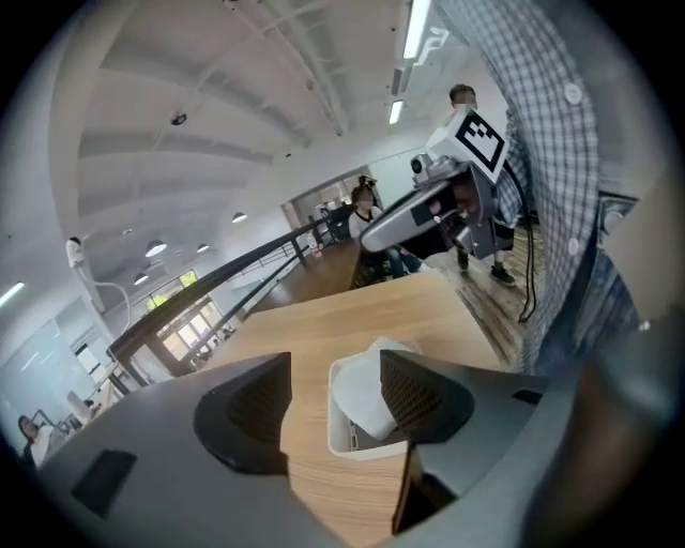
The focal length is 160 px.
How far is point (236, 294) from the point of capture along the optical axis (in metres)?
6.001

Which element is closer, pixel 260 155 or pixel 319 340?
pixel 319 340

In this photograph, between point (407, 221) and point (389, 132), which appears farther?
point (389, 132)

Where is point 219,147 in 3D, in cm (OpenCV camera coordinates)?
(-271.2, -287.4, 253.8)

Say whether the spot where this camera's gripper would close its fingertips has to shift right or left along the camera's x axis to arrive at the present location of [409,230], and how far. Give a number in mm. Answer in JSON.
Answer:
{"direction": "right", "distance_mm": 63}

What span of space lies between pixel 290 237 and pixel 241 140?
3.572 metres

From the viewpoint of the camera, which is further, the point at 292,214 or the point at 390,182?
the point at 292,214

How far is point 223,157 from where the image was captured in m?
2.910

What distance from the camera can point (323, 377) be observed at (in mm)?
286

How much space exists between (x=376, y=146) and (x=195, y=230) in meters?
6.442

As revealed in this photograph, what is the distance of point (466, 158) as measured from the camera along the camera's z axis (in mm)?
106

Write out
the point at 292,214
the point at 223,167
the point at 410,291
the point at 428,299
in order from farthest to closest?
the point at 292,214, the point at 223,167, the point at 410,291, the point at 428,299

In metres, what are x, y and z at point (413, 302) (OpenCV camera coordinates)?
(0.183, 0.069, 0.381)

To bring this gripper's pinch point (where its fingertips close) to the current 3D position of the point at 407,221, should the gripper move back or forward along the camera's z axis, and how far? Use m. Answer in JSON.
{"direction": "forward", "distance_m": 0.043}

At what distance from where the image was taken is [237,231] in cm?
517.5

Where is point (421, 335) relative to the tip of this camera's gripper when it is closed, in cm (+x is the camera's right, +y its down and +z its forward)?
(15.0, 6.6, 17.7)

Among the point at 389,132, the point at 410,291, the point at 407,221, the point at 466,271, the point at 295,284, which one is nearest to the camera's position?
the point at 407,221

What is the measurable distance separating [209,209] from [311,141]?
13.362ft

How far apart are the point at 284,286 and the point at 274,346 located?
57.5 centimetres

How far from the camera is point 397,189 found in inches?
183.95

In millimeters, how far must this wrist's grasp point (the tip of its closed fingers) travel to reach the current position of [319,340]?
308

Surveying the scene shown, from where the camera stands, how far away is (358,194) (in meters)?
1.328

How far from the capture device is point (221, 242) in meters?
5.206

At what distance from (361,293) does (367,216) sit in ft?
3.499

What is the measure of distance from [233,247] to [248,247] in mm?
622

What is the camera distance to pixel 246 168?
13.243ft

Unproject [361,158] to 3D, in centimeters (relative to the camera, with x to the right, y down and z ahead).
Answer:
(64.1, -365.1, 441.6)
